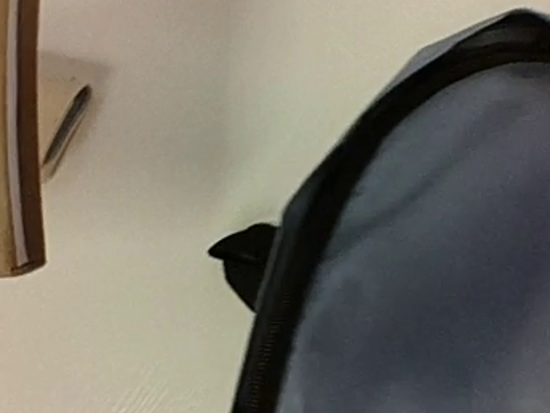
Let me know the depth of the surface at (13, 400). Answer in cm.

31.4

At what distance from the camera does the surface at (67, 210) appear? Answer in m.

0.344

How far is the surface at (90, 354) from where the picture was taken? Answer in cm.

31.1

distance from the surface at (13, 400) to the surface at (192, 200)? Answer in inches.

6.9

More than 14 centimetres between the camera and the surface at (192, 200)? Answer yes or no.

Yes

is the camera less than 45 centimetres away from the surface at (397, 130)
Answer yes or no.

Yes

